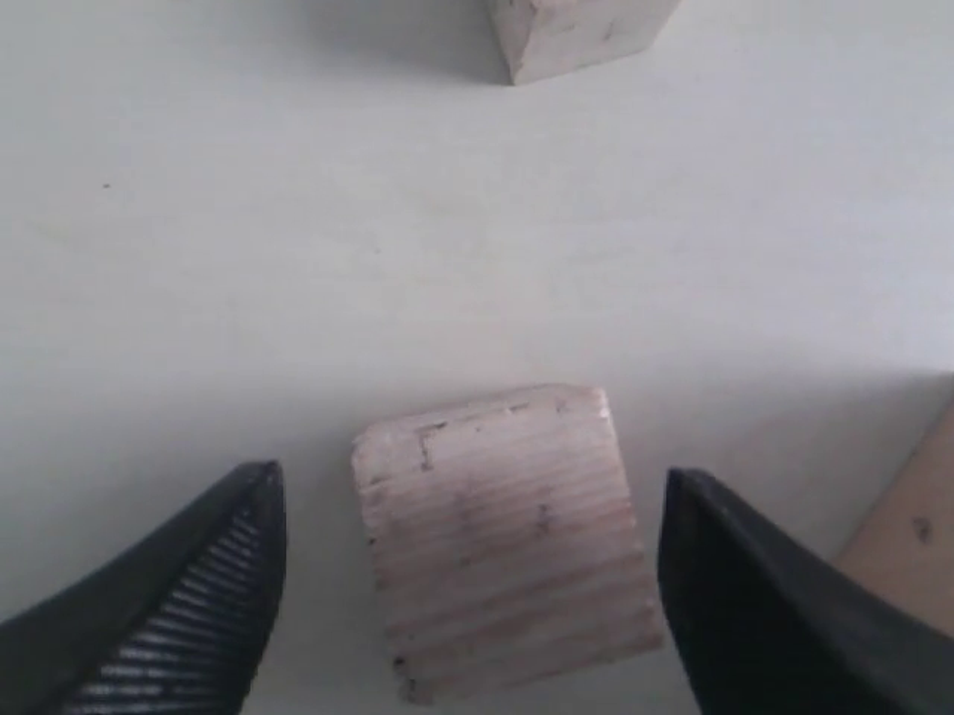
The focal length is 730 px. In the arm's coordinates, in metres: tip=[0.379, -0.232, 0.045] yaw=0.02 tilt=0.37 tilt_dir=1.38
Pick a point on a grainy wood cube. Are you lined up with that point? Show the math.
Grainy wood cube: pixel (509, 536)
Where the gripper would land: (475, 494)
Offset right in the picture ≈ 0.007 m
Offset up in the picture ≈ -0.008 m
Picture right, in the arm's axes = (cos(yaw), sin(yaw)) = (cos(0.02), sin(0.02)) = (1.000, 0.020)
Picture up, in the arm's axes = (-sin(yaw), cos(yaw)) = (-0.020, 1.000)
Move = offset right × picture right + offset up × picture up = 0.007 × (1.000, 0.020) + (-0.008) × (-0.020, 1.000) = (0.007, -0.008) m
Target = tip + move = (0.379, -0.232) + (0.007, -0.008) = (0.386, -0.240) m
Distance to move = √(0.007² + (-0.008)²) = 0.011 m
Lined up (within 0.02 m)? 0.011 < 0.02, so yes
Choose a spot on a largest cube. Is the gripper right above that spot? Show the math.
Largest cube: pixel (580, 30)
Where the gripper would land: (475, 494)
Offset right in the picture ≈ 0.027 m
Offset up in the picture ≈ 0.099 m
Picture right, in the arm's axes = (cos(yaw), sin(yaw)) = (cos(0.02), sin(0.02)) = (1.000, 0.020)
Picture up, in the arm's axes = (-sin(yaw), cos(yaw)) = (-0.020, 1.000)
Move = offset right × picture right + offset up × picture up = 0.027 × (1.000, 0.020) + 0.099 × (-0.020, 1.000) = (0.025, 0.100) m
Target = tip + move = (0.379, -0.232) + (0.025, 0.100) = (0.404, -0.132) m
Distance to move = √(0.025² + 0.100²) = 0.103 m
Lined up (within 0.02 m)? 0.103 ≥ 0.02, so no
